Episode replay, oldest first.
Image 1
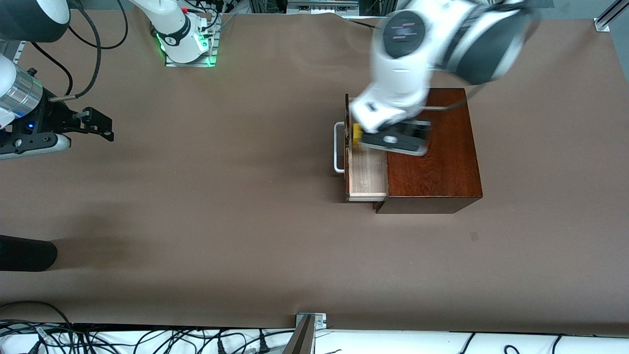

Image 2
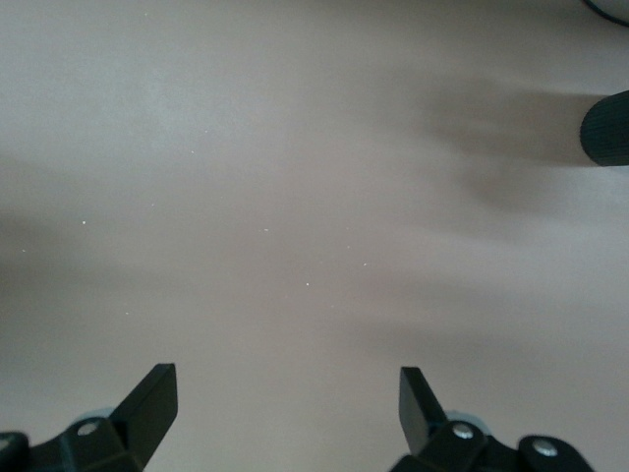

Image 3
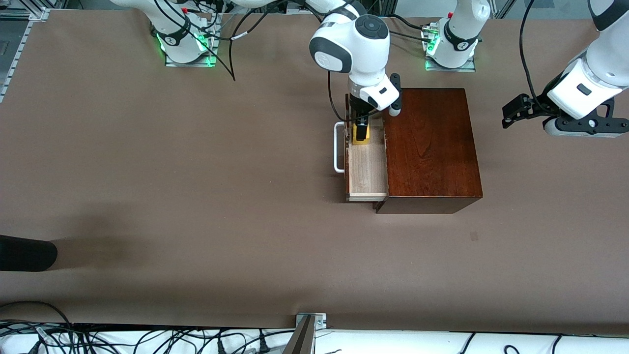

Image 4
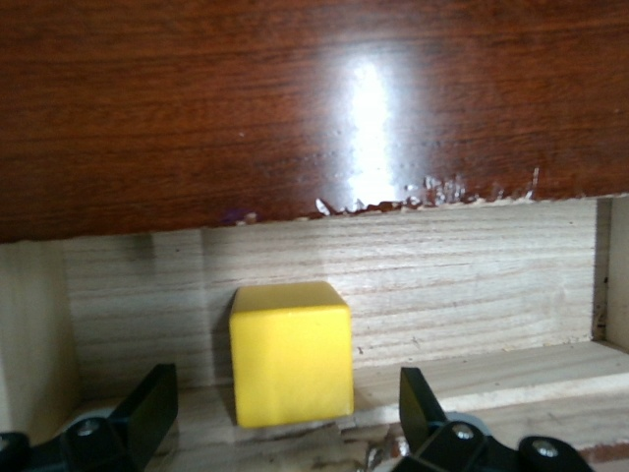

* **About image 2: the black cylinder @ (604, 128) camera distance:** 463 millimetres
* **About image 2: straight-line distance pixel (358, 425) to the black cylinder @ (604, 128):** 529 millimetres
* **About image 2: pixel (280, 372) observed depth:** 577 millimetres
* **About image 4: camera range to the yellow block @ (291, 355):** 151 millimetres
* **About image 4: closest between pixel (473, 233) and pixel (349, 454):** pixel (349, 454)
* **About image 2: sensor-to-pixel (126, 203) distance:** 541 millimetres
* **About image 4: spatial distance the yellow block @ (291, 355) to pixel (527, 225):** 153 millimetres
